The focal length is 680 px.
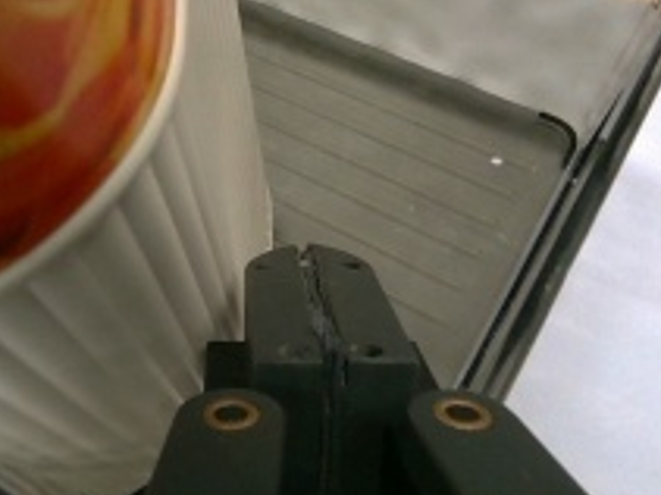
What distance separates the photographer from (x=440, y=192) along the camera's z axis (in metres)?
0.188

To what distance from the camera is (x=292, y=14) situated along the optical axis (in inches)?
8.48

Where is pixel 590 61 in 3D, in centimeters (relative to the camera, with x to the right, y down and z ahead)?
(6.3, -4.6, 17.7)

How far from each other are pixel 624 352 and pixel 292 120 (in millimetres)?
105

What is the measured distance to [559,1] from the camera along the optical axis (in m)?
0.168

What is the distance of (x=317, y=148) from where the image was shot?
0.194 meters

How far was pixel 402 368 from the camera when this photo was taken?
7.9 cm

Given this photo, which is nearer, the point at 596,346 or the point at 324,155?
the point at 596,346

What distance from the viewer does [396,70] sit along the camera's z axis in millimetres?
206

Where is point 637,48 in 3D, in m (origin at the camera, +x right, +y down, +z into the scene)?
(0.067, -0.044, 0.162)

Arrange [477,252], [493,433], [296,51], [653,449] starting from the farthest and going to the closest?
[296,51] > [477,252] > [653,449] > [493,433]

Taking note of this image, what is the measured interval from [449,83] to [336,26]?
0.039 meters

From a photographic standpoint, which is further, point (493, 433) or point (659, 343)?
point (659, 343)

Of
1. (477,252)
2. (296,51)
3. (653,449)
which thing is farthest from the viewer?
(296,51)

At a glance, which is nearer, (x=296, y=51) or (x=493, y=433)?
(x=493, y=433)

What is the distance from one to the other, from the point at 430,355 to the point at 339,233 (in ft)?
0.130

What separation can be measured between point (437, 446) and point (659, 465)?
4.44 inches

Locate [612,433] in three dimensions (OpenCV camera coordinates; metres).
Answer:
(0.062, 0.042, 0.160)

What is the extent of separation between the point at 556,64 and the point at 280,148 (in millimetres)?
75

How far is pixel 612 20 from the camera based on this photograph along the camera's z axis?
0.166 m

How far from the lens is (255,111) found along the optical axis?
7.86 inches

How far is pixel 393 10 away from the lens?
7.68 inches
